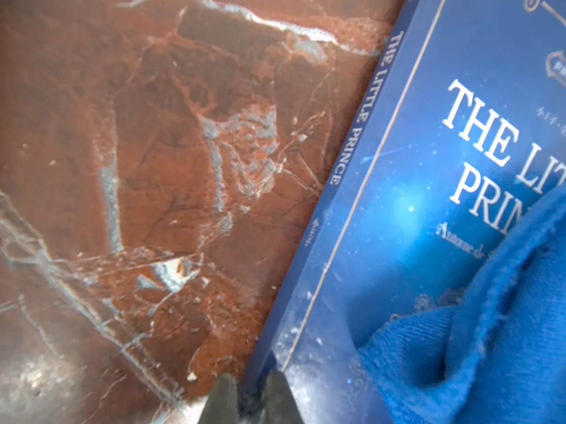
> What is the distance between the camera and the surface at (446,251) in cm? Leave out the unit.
12.1
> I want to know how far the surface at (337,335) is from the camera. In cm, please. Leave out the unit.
10.9
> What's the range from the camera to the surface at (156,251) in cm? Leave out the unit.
8.8
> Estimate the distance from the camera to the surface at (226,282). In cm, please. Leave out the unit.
9.7
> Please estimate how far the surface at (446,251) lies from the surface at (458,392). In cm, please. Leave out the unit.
4.5
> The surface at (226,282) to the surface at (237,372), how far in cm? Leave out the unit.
3.0
